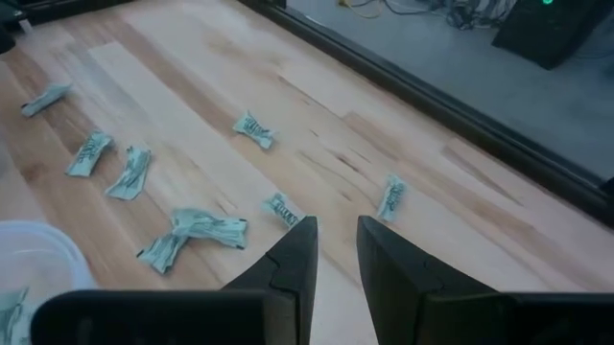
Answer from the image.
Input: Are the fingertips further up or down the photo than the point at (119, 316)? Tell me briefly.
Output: In the photo, the fingertips appear further up.
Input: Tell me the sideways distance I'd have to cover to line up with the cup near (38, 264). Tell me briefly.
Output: Approximately 18.7 centimeters left.
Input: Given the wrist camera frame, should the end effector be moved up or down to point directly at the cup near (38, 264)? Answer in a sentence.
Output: Shift down, then it points at the cup near (38, 264).
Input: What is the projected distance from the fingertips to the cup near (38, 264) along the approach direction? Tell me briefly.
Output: Roughly 7.2 centimeters.
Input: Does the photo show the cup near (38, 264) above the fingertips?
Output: No.
